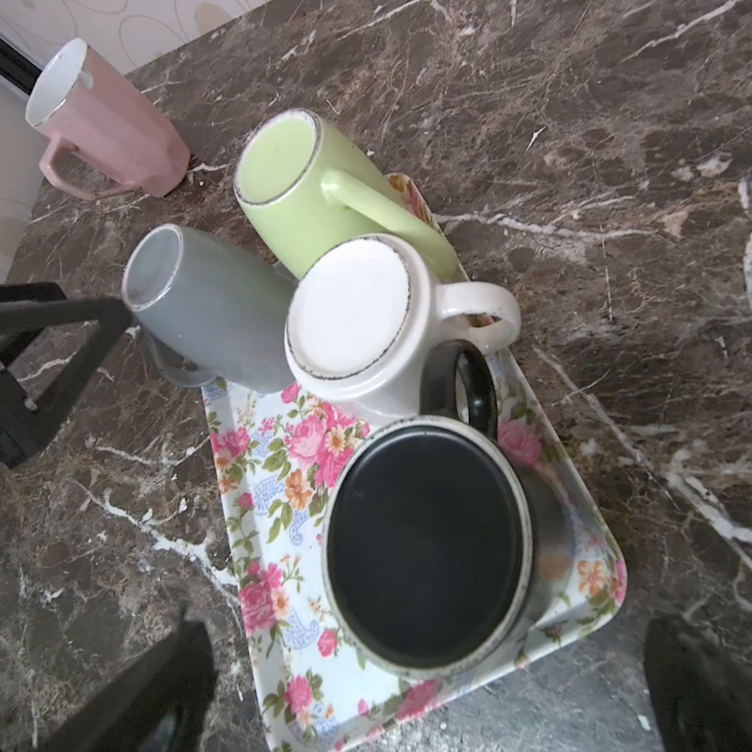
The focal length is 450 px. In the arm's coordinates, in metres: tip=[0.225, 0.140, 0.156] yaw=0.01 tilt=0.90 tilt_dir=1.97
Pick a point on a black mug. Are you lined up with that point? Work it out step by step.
Black mug: pixel (447, 538)
Going straight down, the gripper lands at: (495, 617)
Offset right in the picture ~ -0.015 m
Offset up in the picture ~ 0.022 m
Picture right, in the arm's axes = (cos(yaw), sin(yaw)) = (cos(0.01), sin(0.01)) = (1.000, 0.010)
Picture up, in the arm's axes = (-sin(yaw), cos(yaw)) = (-0.010, 1.000)
Move = offset right * picture right + offset up * picture up = -0.015 * (1.000, 0.010) + 0.022 * (-0.010, 1.000) = (-0.015, 0.022) m
New position = tip + move = (0.225, 0.140) + (-0.015, 0.022) = (0.210, 0.162) m
Length of the move = sqrt((-0.015)**2 + 0.022**2) = 0.027 m
Lined up (within 0.02 m)? 0.027 >= 0.02, so no
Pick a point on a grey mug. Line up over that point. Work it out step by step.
Grey mug: pixel (208, 302)
Going straight down, the gripper lands at: (495, 617)
Offset right in the picture ~ -0.163 m
Offset up in the picture ~ 0.144 m
Picture right, in the arm's axes = (cos(yaw), sin(yaw)) = (cos(0.01), sin(0.01)) = (1.000, 0.010)
Picture up, in the arm's axes = (-sin(yaw), cos(yaw)) = (-0.010, 1.000)
Move = offset right * picture right + offset up * picture up = -0.163 * (1.000, 0.010) + 0.144 * (-0.010, 1.000) = (-0.164, 0.142) m
New position = tip + move = (0.225, 0.140) + (-0.164, 0.142) = (0.061, 0.282) m
Length of the move = sqrt((-0.164)**2 + 0.142**2) = 0.217 m
Lined up to begin with (within 0.02 m)? 0.217 >= 0.02, so no
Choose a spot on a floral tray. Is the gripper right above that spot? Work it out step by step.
Floral tray: pixel (283, 441)
Going straight down, the gripper lands at: (495, 617)
Offset right in the picture ~ -0.178 m
Offset up in the picture ~ 0.088 m
Picture right, in the arm's axes = (cos(yaw), sin(yaw)) = (cos(0.01), sin(0.01)) = (1.000, 0.010)
Picture up, in the arm's axes = (-sin(yaw), cos(yaw)) = (-0.010, 1.000)
Move = offset right * picture right + offset up * picture up = -0.178 * (1.000, 0.010) + 0.088 * (-0.010, 1.000) = (-0.179, 0.086) m
New position = tip + move = (0.225, 0.140) + (-0.179, 0.086) = (0.046, 0.226) m
Length of the move = sqrt((-0.179)**2 + 0.086**2) = 0.199 m
Lined up (within 0.02 m)? 0.199 >= 0.02, so no
